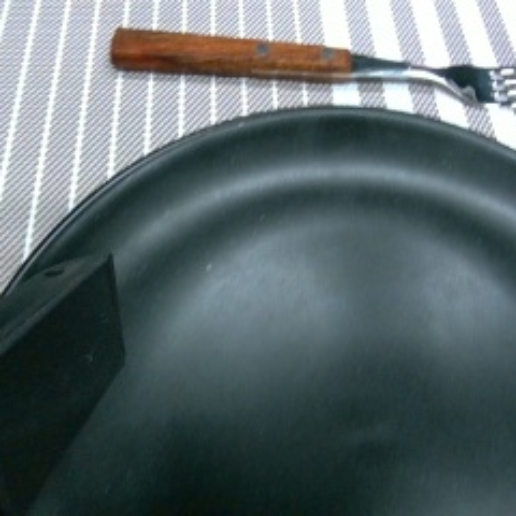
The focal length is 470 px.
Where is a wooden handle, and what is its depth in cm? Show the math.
Location: (155, 50)
Edges: (112, 48), (350, 62)
Apparent span = √((350 - 112)² + (62 - 48)²) = 238 px
True span ≈ 9.8 cm
Depth = focal length × true span / apparent span = 470 × 9.8 / 238 = 19.4 cm
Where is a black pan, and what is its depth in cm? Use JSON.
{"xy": [357, 254], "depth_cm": 16.0}
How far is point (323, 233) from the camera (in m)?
0.16
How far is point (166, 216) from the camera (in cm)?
15.0
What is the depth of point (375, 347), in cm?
14.9
